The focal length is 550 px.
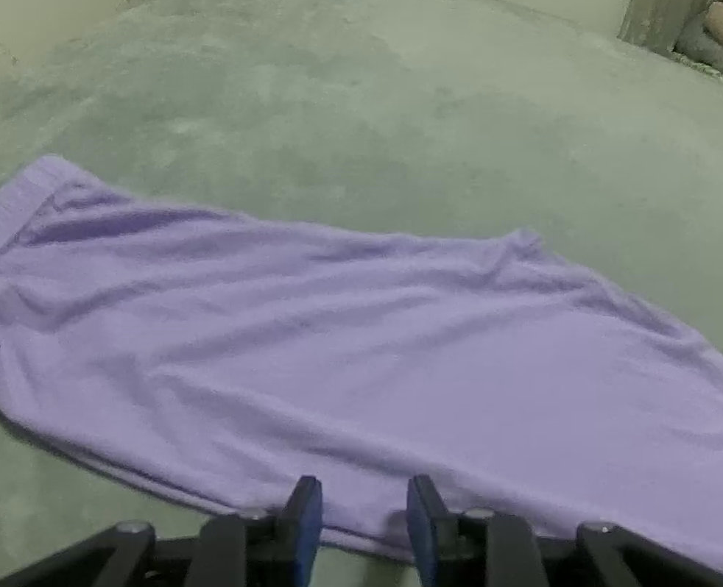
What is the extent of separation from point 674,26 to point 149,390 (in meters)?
2.577

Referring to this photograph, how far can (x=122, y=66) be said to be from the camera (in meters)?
0.419

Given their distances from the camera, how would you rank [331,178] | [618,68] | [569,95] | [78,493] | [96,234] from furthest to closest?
[618,68], [569,95], [331,178], [96,234], [78,493]

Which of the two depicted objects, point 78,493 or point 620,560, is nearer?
point 620,560

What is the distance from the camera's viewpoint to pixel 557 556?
0.089 metres

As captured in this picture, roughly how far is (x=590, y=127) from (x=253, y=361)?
1.520ft

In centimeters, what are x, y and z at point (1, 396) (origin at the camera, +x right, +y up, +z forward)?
(-12.6, -3.2, 15.8)

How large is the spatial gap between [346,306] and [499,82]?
447 millimetres

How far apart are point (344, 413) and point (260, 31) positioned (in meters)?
0.524

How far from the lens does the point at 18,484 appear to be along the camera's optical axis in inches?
5.53

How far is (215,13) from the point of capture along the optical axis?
61.3 cm

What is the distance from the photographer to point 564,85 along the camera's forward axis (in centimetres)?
62.5

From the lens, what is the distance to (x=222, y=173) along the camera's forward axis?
302 mm

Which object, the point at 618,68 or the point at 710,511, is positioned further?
the point at 618,68

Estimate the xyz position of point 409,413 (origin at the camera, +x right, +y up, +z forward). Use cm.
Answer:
(1.7, -4.2, 18.8)

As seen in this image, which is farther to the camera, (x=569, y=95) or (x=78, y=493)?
(x=569, y=95)

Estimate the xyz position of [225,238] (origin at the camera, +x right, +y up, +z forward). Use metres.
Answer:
(-0.060, 0.025, 0.238)

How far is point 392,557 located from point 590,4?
2.576m

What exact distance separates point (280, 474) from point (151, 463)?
0.041 meters

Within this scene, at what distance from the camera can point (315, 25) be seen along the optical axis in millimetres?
624

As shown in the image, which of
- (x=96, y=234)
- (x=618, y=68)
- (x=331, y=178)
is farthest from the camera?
(x=618, y=68)

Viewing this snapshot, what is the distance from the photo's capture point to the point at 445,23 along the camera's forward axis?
77.0cm

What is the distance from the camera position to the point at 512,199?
342 millimetres
